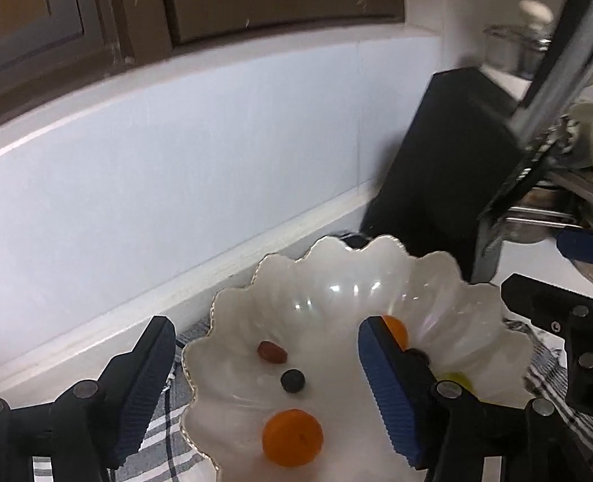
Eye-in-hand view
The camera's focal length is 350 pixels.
1. Between pixel 30,87 and pixel 410,399, how far is it?
A. 775 mm
B. 379 mm
B
2. Taking pixel 436,372 as the reference, how far behind it is pixel 260,199 in depth?
A. 68 mm
B. 207 mm
C. 118 mm
D. 39 mm
A
3. Looking at this photo, is pixel 410,399 farther from the camera than pixel 242,410?
A. Yes
B. No
B
4. From this vantage point, how far off is pixel 466,213?
A. 184 mm
B. 451 mm
C. 288 mm
C
5. What's the length of the vector from pixel 242,410 to pixel 260,199?
A. 204 mm
B. 303 mm
C. 668 mm
D. 449 mm
A
6. Estimate the distance that separates pixel 275,410 and pixel 436,372.
A. 511 mm
B. 275 mm
C. 949 mm
D. 148 mm
D
7. What distance separates pixel 30,87 from the camera?
A. 237 mm
B. 445 mm
C. 835 mm
D. 1566 mm
A
